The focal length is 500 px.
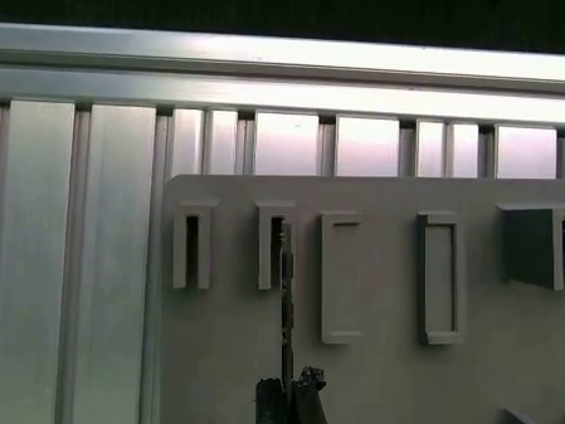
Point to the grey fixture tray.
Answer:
(381,379)

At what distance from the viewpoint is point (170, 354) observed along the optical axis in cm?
22.9

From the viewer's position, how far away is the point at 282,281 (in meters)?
0.170

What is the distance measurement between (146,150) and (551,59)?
8.03 inches

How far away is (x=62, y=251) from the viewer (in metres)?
0.231

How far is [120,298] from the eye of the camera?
9.16 inches

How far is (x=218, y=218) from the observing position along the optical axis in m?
0.229

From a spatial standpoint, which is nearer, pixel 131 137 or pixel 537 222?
pixel 537 222

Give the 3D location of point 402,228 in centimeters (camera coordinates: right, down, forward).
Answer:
(5.5, 0.7, 23.7)

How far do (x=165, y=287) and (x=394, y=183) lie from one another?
4.61 inches

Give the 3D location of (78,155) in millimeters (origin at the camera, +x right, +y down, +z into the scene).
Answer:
(-98, -27, 233)

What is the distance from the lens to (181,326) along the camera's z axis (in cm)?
23.0

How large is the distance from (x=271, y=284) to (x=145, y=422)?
0.093m

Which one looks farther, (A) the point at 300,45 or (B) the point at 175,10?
(B) the point at 175,10

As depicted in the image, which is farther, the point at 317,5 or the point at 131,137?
the point at 317,5

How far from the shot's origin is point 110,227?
0.763ft

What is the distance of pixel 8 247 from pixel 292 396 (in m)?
0.159

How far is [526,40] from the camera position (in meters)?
1.088
